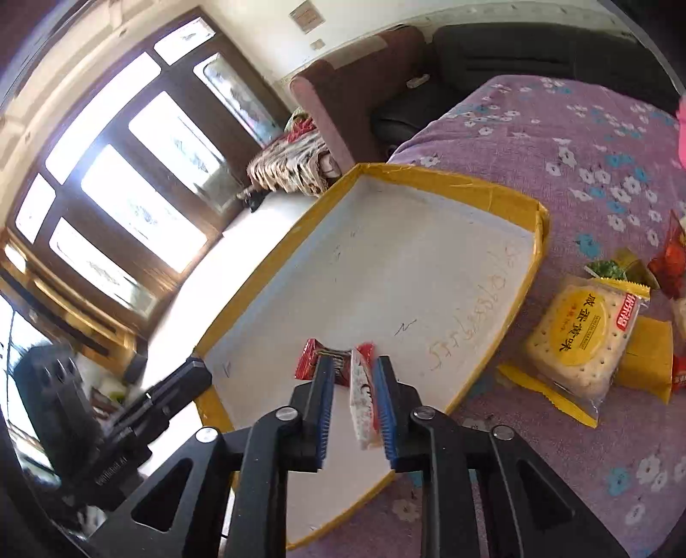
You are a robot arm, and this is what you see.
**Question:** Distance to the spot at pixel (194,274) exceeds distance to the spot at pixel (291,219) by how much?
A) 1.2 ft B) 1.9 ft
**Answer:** B

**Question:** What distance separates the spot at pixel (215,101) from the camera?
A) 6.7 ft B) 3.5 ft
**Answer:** A

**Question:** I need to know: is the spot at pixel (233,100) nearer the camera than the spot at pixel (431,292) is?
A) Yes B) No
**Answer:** B

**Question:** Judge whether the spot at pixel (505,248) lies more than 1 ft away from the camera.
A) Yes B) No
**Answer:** B

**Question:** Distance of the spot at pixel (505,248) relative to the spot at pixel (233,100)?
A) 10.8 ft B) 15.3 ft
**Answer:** A

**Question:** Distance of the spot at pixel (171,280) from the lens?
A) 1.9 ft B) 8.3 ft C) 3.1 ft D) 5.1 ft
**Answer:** B

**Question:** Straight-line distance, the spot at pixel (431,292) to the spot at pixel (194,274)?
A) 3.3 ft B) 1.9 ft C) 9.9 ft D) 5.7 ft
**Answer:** C

